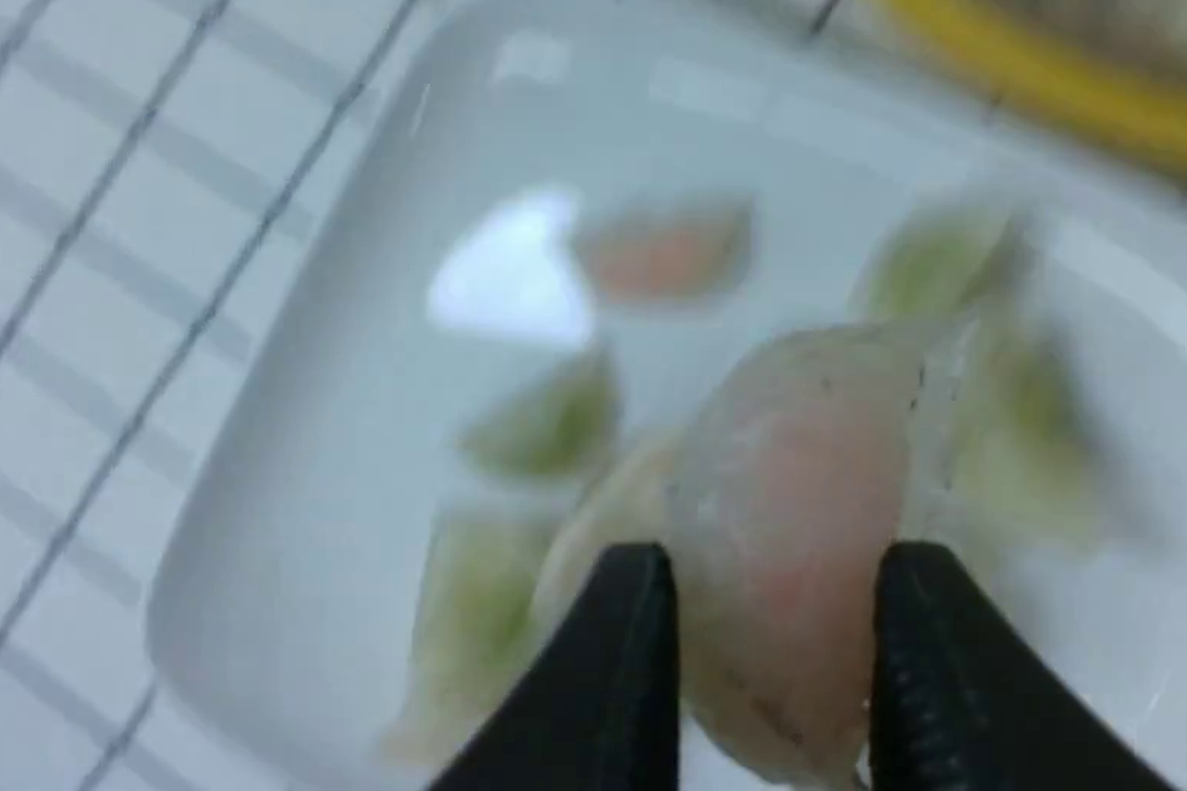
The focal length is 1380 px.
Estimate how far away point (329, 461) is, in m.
0.353
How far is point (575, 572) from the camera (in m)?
0.315
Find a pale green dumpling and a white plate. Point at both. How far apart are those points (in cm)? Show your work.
Pale green dumpling: pixel (538, 436), depth ≈ 33.7 cm
White plate: pixel (579, 108), depth ≈ 34.1 cm
Gap in the image plane ≈ 8.1 cm
Depth gap = 34.1 − 33.7 = 0.4 cm
Distance = √(gap in the image plane² + depth gap²) = √(8.1² + 0.4²) = 8.1 cm
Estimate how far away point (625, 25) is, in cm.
33.4
